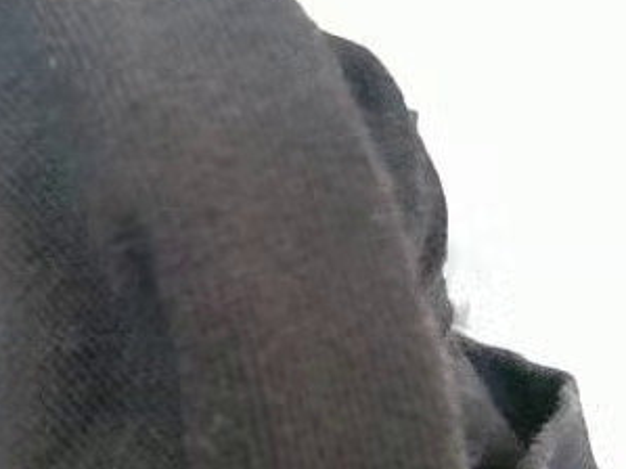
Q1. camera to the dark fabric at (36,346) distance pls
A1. 5.4 centimetres

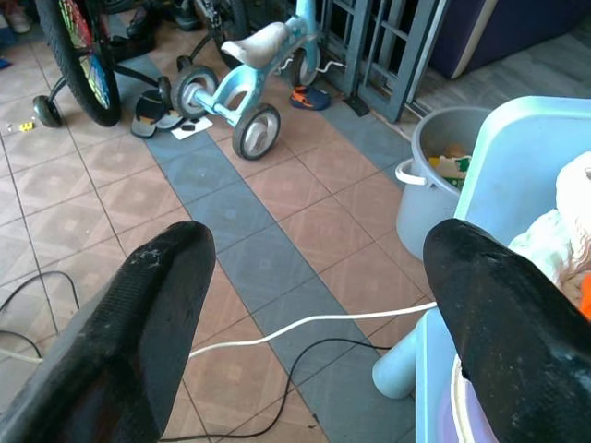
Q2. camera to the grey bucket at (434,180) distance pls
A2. 73.4 centimetres

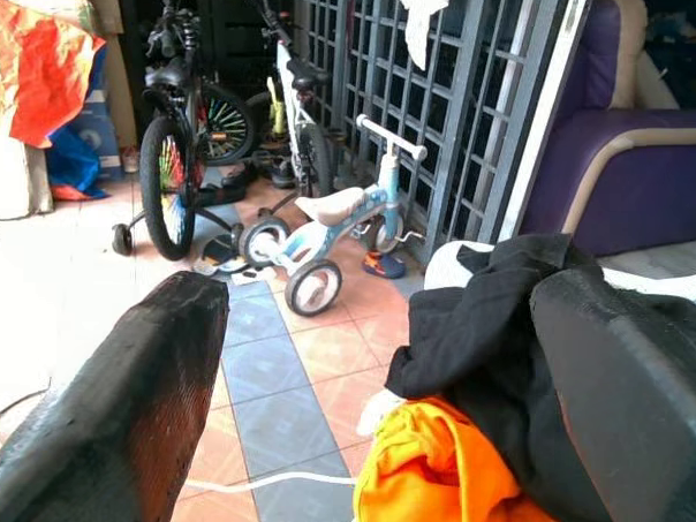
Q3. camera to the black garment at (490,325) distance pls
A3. 26.2 centimetres

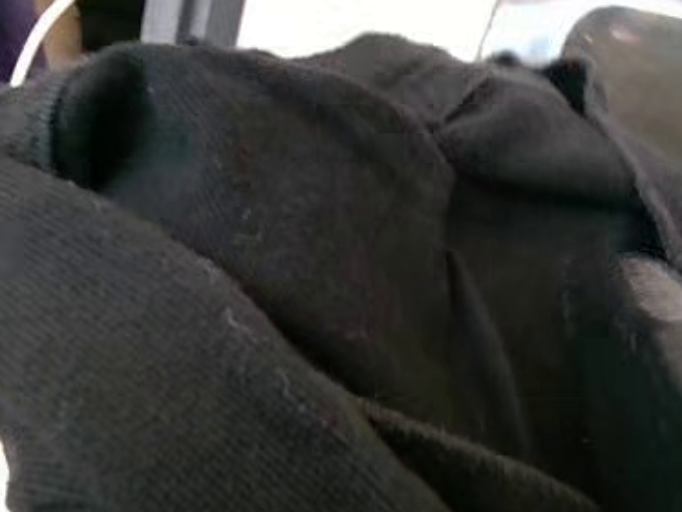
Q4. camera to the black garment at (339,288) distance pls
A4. 7.1 centimetres

